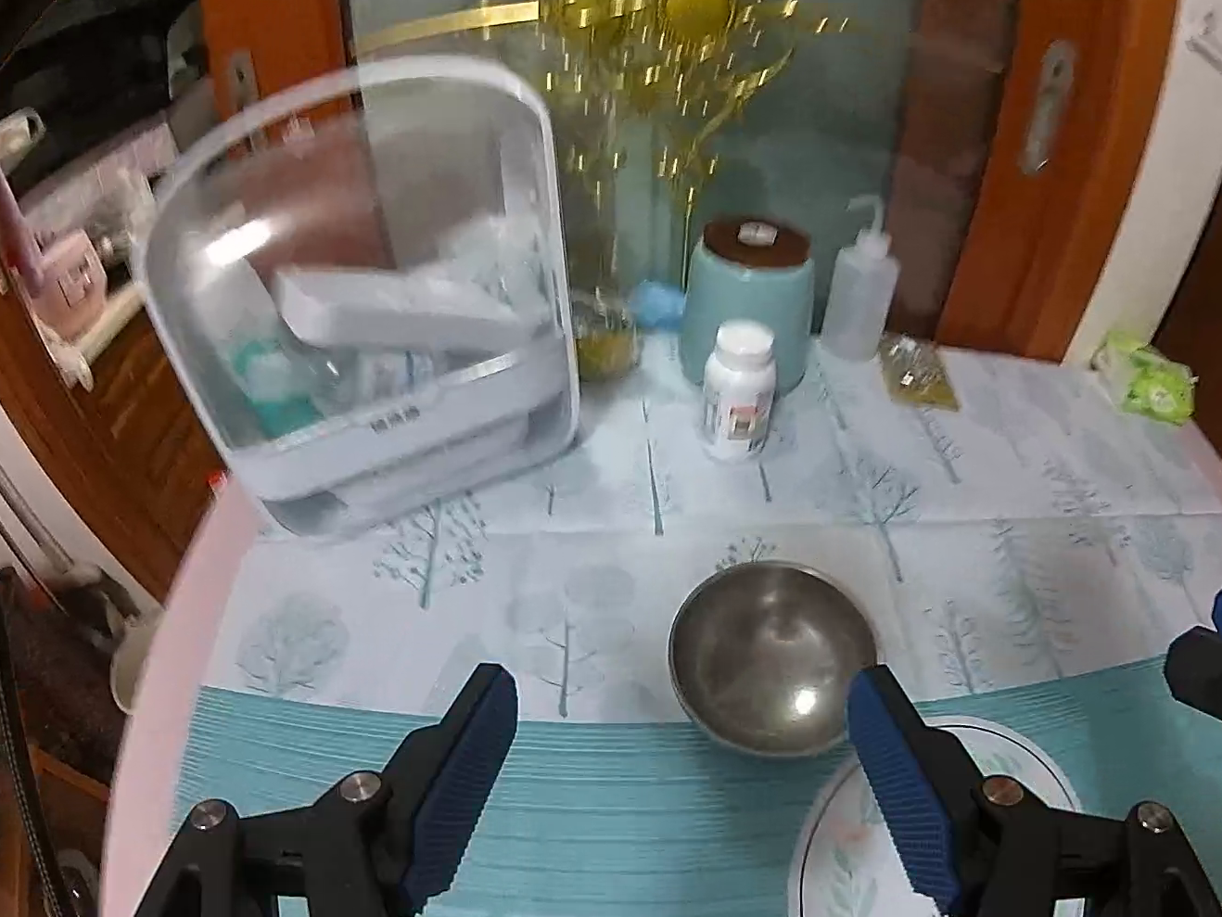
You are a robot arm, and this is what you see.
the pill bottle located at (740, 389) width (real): 5.2 cm
